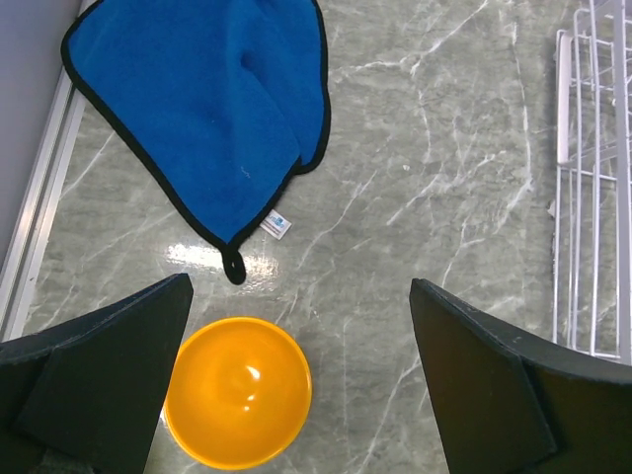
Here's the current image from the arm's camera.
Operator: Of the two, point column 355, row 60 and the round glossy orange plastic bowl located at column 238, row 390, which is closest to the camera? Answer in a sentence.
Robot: Pretty sure it's the round glossy orange plastic bowl located at column 238, row 390.
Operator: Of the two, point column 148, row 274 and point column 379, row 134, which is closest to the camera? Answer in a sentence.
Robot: Pretty sure it's point column 148, row 274.
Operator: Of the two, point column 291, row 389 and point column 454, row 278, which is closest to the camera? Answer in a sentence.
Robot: Pretty sure it's point column 291, row 389.
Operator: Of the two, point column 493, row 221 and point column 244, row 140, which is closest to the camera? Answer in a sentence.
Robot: Pretty sure it's point column 244, row 140.
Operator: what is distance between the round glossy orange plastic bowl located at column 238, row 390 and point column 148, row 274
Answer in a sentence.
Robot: My estimate is 13.2 cm.
